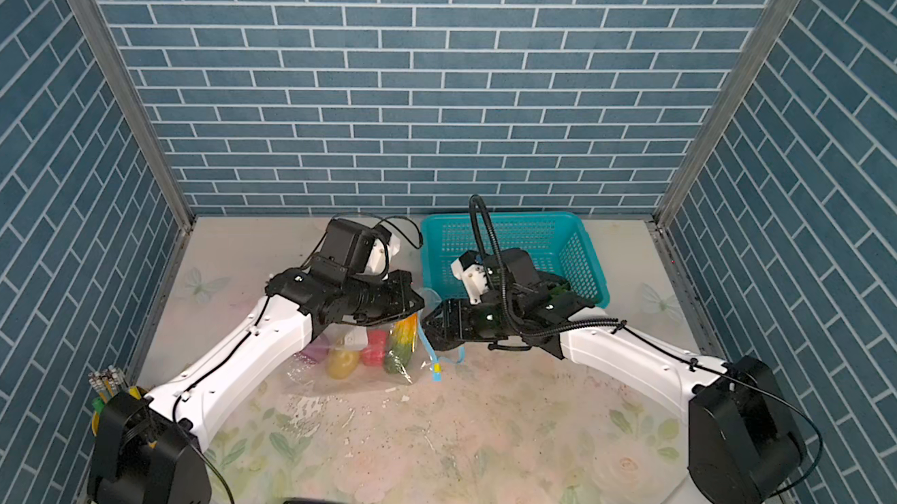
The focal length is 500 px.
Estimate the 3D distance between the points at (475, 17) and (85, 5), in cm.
66.8
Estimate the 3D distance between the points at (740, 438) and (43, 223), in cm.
95.2
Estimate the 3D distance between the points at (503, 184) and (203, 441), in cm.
92.2
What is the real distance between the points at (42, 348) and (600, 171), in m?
1.140
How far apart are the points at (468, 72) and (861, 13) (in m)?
0.598
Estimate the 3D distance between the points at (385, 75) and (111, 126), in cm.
54.5
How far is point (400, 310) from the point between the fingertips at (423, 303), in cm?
11.1
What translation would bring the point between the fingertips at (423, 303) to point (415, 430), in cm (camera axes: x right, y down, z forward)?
-1.0, 23.5, 8.9
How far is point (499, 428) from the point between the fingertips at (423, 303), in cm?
29.1
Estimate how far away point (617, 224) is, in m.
1.232
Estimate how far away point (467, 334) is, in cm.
77.8
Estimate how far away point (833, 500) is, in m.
0.787
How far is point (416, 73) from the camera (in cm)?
97.2
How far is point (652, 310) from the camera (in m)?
1.072
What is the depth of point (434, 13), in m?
0.887
